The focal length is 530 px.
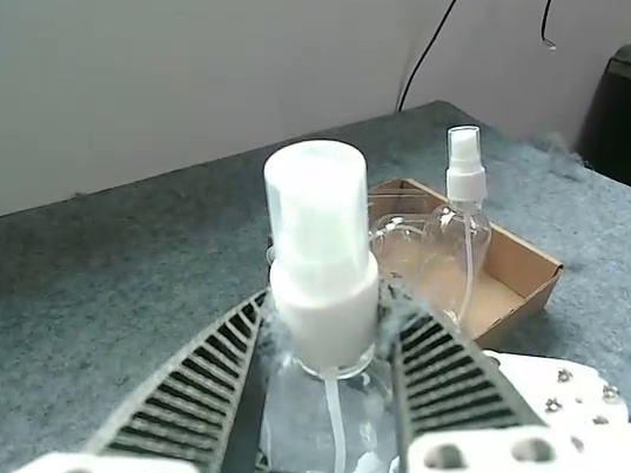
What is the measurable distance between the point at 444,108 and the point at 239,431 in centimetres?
69.8

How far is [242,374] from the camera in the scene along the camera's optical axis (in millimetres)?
102

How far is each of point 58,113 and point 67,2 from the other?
0.087m

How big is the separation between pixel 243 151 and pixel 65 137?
0.604 feet

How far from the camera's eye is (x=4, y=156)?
0.425 m

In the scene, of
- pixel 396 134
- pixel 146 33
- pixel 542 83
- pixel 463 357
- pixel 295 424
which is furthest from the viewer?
pixel 542 83

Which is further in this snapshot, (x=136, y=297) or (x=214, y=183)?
(x=214, y=183)

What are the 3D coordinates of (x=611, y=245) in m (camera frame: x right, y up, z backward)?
(0.269, -0.008, -0.482)

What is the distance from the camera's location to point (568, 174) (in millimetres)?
593

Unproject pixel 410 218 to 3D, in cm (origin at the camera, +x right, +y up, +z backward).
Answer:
(6.8, 1.3, -38.0)

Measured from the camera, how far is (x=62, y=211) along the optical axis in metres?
0.458

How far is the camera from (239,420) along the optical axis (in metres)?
0.094

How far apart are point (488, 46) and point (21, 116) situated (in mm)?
618

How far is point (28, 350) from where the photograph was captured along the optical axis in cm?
33.6

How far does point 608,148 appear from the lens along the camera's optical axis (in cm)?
118.1

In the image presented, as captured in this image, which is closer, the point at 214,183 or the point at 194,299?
the point at 194,299

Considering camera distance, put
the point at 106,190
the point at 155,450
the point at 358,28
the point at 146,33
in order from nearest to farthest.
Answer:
the point at 155,450 < the point at 146,33 < the point at 106,190 < the point at 358,28

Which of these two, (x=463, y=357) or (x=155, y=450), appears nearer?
(x=155, y=450)

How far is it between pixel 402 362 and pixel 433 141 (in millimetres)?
562

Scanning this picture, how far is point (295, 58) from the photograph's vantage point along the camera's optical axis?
0.557 metres

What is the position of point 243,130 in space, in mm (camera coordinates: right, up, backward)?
(-76, 113, -563)

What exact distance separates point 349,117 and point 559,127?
2.003 feet

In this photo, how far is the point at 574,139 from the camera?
114.0 centimetres
